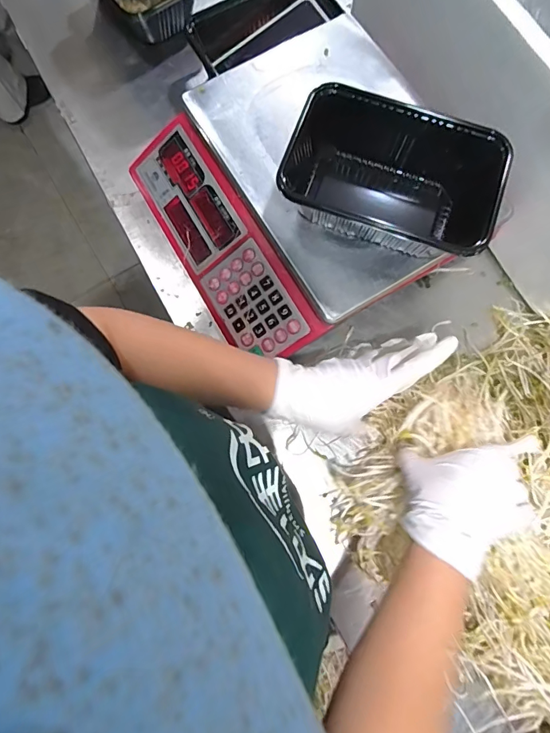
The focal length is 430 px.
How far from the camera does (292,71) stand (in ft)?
1.46

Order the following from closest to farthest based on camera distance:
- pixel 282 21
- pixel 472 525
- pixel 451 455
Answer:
pixel 472 525
pixel 451 455
pixel 282 21

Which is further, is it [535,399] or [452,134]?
[535,399]

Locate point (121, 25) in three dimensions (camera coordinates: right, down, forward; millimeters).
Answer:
(-212, -473, 552)

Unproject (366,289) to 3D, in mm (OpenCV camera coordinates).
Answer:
(86, -74, 405)

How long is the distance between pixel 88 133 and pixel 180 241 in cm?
21.6

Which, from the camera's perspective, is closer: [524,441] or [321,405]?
[321,405]

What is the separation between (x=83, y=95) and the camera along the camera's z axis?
554mm

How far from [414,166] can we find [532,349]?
255 millimetres

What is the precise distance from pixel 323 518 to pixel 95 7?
757 millimetres

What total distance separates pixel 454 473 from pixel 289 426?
0.568 feet

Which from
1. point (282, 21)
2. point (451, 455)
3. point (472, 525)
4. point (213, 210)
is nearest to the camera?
point (472, 525)

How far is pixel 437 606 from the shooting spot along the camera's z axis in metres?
0.33

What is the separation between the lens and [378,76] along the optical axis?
44.3 cm

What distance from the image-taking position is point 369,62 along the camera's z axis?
17.40 inches

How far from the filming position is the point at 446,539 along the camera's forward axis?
347 mm

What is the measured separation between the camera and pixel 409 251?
404 mm

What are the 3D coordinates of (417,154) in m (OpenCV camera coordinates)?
(0.135, -0.202, 0.397)

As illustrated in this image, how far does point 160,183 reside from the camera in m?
0.49

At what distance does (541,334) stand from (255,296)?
0.34 meters

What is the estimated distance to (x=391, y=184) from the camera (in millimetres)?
426

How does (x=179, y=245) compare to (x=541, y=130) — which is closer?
(x=541, y=130)

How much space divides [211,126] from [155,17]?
0.23 meters
